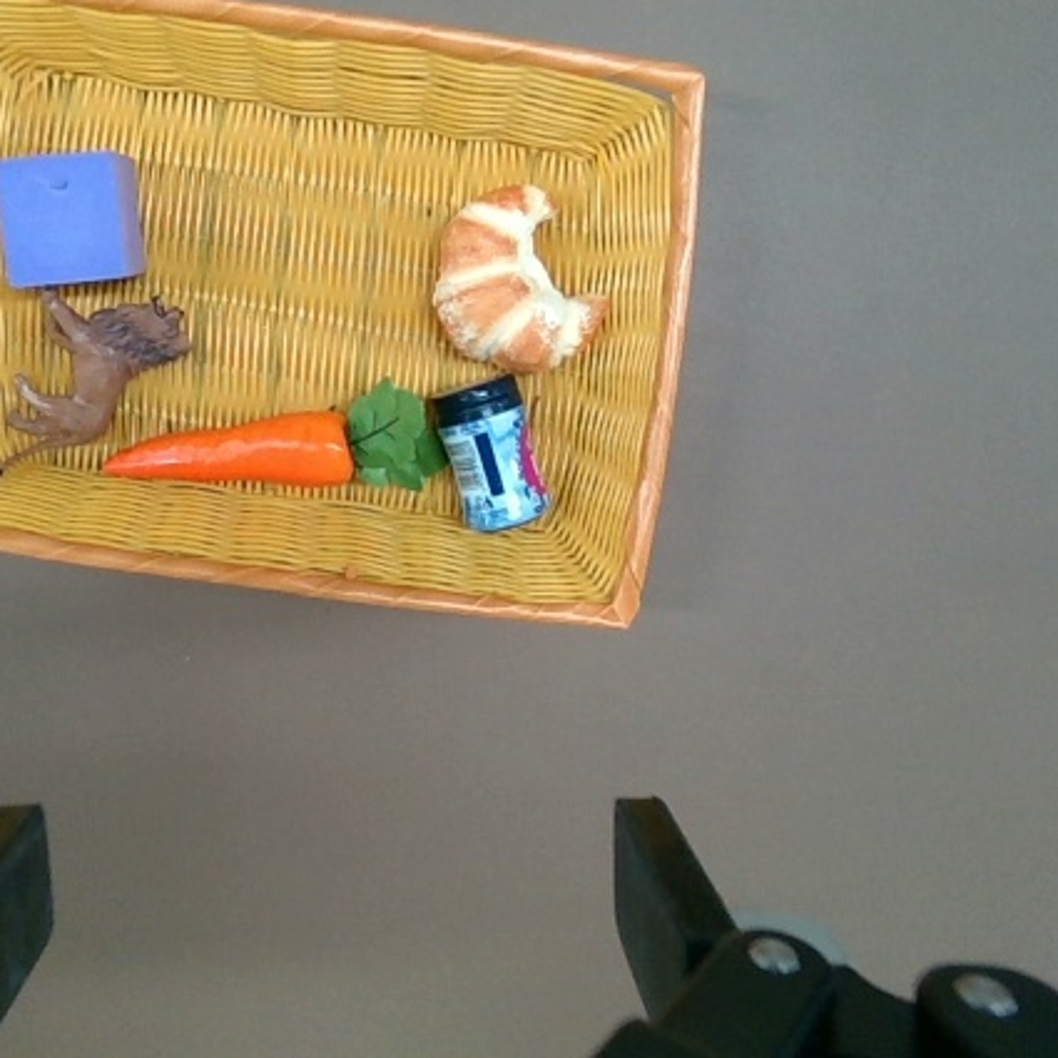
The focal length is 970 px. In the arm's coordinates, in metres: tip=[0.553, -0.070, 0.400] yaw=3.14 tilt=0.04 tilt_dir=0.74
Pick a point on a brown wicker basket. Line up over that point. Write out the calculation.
Brown wicker basket: at (307, 143)
Where the gripper would land: (391, 480)
Gap right in the image ≈ -0.043 m
Gap up in the image ≈ 0.182 m
Image right, in the arm's axes = (cos(yaw), sin(yaw)) = (cos(3.14), sin(3.14)) = (-1.000, 0.002)
Image up, in the arm's axes = (-sin(yaw), cos(yaw)) = (-0.002, -1.000)
Move = gap right × image right + gap up × image up = -0.043 × (-1.000, 0.002) + 0.182 × (-0.002, -1.000) = (0.043, -0.182) m
New position = tip + move = (0.553, -0.070) + (0.043, -0.182) = (0.596, -0.252) m
Distance to move = √(0.043² + (-0.182)²) = 0.187 m
Already lined up (within 0.02 m)? 0.187 ≥ 0.02, so no
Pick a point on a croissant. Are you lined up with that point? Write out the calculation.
Croissant: at (506, 317)
Where the gripper would land: (391, 480)
Gap right in the image ≈ 0.061 m
Gap up in the image ≈ 0.086 m
Image right, in the arm's axes = (cos(yaw), sin(yaw)) = (cos(3.14), sin(3.14)) = (-1.000, 0.002)
Image up, in the arm's axes = (-sin(yaw), cos(yaw)) = (-0.002, -1.000)
Move = gap right × image right + gap up × image up = 0.061 × (-1.000, 0.002) + 0.086 × (-0.002, -1.000) = (-0.061, -0.086) m
New position = tip + move = (0.553, -0.070) + (-0.061, -0.086) = (0.492, -0.156) m
Distance to move = √((-0.061)² + (-0.086)²) = 0.105 m
Lined up (within 0.02 m)? 0.105 ≥ 0.02, so no
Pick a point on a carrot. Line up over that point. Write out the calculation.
Carrot: at (290, 449)
Where the gripper would land: (391, 480)
Gap right in the image ≈ -0.054 m
Gap up in the image ≈ 0.018 m
Image right, in the arm's axes = (cos(yaw), sin(yaw)) = (cos(3.14), sin(3.14)) = (-1.000, 0.002)
Image up, in the arm's axes = (-sin(yaw), cos(yaw)) = (-0.002, -1.000)
Move = gap right × image right + gap up × image up = -0.054 × (-1.000, 0.002) + 0.018 × (-0.002, -1.000) = (0.054, -0.018) m
New position = tip + move = (0.553, -0.070) + (0.054, -0.018) = (0.607, -0.088) m
Distance to move = √(0.054² + (-0.018)²) = 0.057 m
Already lined up (within 0.02 m)? 0.057 ≥ 0.02, so no
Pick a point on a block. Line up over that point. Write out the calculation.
Block: at (63, 205)
Where the gripper would land: (391, 480)
Gap right in the image ≈ -0.158 m
Gap up in the image ≈ 0.144 m
Image right, in the arm's axes = (cos(yaw), sin(yaw)) = (cos(3.14), sin(3.14)) = (-1.000, 0.002)
Image up, in the arm's axes = (-sin(yaw), cos(yaw)) = (-0.002, -1.000)
Move = gap right × image right + gap up × image up = -0.158 × (-1.000, 0.002) + 0.144 × (-0.002, -1.000) = (0.158, -0.144) m
New position = tip + move = (0.553, -0.070) + (0.158, -0.144) = (0.711, -0.214) m
Distance to move = √(0.158² + (-0.144)²) = 0.214 m
Already lined up (within 0.02 m)? 0.214 ≥ 0.02, so no
